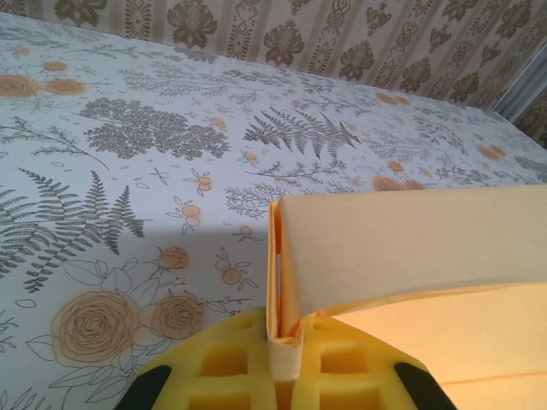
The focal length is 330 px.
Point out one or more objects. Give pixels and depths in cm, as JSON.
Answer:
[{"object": "pale yellow paper box", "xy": [410, 248], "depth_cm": 7.2}]

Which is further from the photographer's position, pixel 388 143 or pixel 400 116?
pixel 400 116

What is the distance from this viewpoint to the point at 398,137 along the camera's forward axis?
0.457m

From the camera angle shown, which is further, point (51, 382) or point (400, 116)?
point (400, 116)

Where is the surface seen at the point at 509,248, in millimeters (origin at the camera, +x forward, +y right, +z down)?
(70, 50, 9)

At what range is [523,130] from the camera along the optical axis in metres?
0.739

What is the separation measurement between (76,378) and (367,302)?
15.4cm

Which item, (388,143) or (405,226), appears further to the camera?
(388,143)

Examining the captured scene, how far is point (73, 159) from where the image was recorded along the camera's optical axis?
9.66 inches

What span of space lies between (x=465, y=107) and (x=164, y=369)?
769 mm

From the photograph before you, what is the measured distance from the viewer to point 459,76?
0.669m

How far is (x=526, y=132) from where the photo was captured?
2.405ft

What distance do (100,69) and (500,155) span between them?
58.6 centimetres

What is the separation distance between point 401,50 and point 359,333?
63.1 centimetres

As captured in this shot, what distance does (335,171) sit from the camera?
0.347 m

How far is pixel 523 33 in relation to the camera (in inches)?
25.12

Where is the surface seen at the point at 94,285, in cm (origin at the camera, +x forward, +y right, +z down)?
(18.4, -10.2, 4.5)

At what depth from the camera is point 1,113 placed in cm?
25.6
